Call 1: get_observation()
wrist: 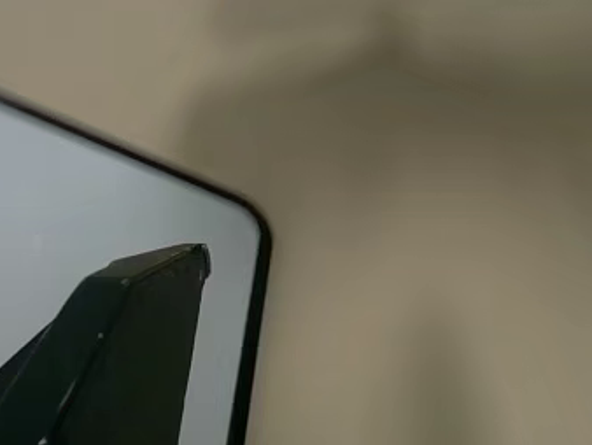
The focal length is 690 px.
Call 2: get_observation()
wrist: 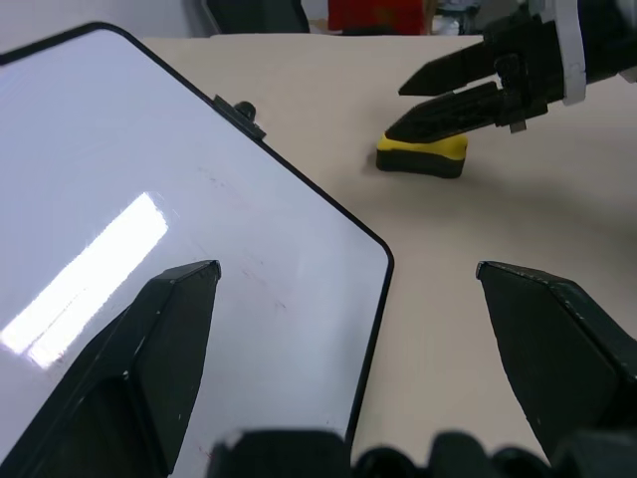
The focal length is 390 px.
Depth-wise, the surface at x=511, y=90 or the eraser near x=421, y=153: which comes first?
The surface at x=511, y=90.
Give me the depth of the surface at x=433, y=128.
Roughly 263 millimetres.
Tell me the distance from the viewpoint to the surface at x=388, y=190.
Roughly 319 millimetres.
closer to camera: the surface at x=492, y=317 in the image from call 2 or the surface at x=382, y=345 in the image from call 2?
The surface at x=492, y=317 in the image from call 2.
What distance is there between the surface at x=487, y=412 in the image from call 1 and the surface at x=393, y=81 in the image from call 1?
Roughly 148 millimetres.
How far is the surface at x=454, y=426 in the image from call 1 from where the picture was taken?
Roughly 186 millimetres.
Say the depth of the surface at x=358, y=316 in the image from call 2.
Roughly 217 millimetres.
